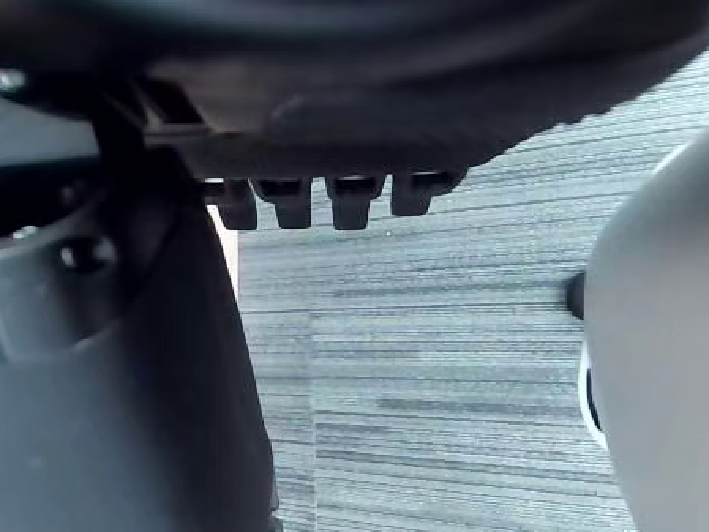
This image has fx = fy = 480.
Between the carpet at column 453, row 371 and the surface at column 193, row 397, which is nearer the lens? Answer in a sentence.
Comparing the surface at column 193, row 397 with the carpet at column 453, row 371, the nearer to the camera is the surface at column 193, row 397.
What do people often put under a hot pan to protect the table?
A trivet
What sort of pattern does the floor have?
The floor has thin, uneven streaks running roughly side to side across it.
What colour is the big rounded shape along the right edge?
Light grey or white
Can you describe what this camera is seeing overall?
Dark mechanical-looking parts fill the top and left of the view, with a row of small dark tabs hanging from the upper part. Beyond them is a streaky greyish floor, and a pale, smooth, rounded object comes in from the right.
